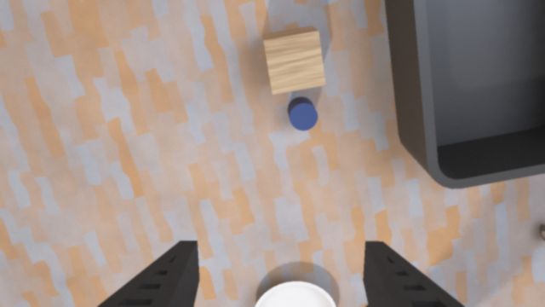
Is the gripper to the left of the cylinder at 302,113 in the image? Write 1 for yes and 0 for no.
1
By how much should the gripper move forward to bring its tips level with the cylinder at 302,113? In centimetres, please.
28 centimetres.
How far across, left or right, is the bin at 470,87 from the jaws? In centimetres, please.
16 centimetres right.
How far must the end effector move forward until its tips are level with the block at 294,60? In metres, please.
0.26 metres.
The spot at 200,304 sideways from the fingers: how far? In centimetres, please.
7 centimetres left.
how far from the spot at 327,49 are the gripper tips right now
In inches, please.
12 inches.
